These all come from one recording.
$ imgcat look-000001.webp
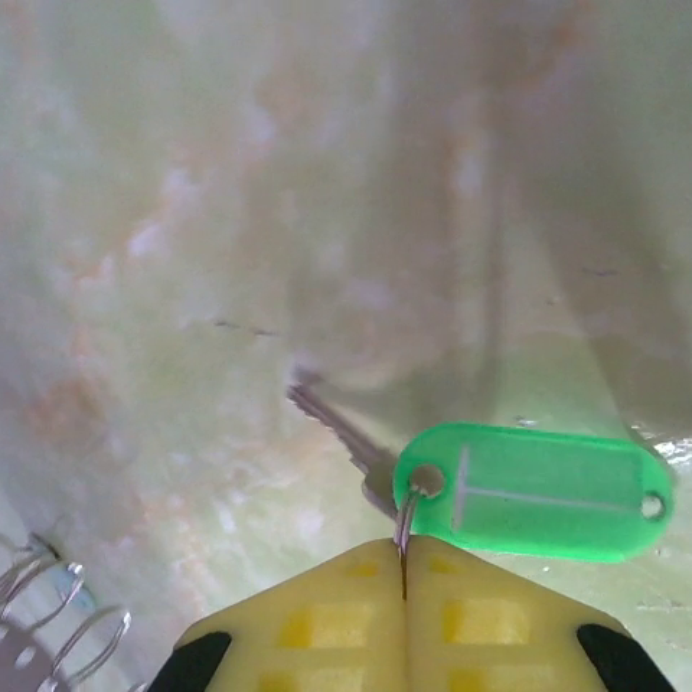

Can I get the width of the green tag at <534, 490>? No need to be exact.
24 mm
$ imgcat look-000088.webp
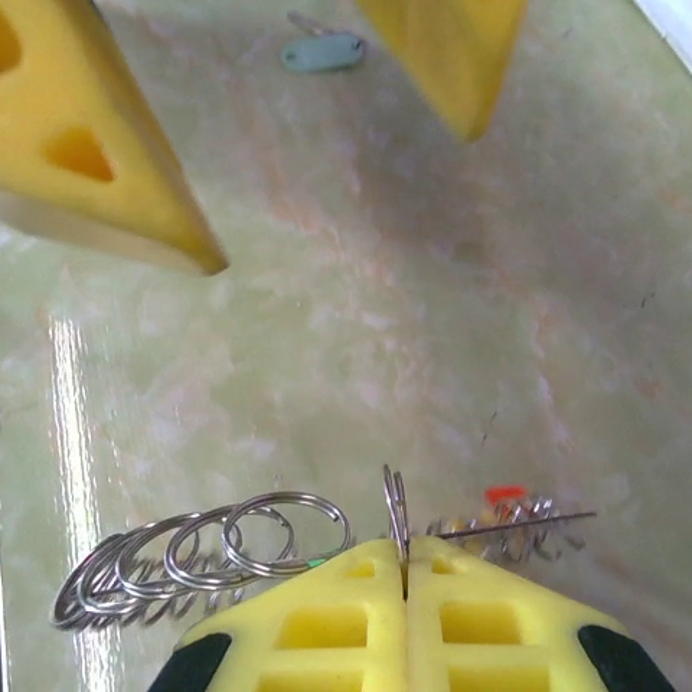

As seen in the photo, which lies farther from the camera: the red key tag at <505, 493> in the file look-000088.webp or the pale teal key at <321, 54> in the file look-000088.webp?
the pale teal key
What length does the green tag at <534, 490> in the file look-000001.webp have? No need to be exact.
53 mm
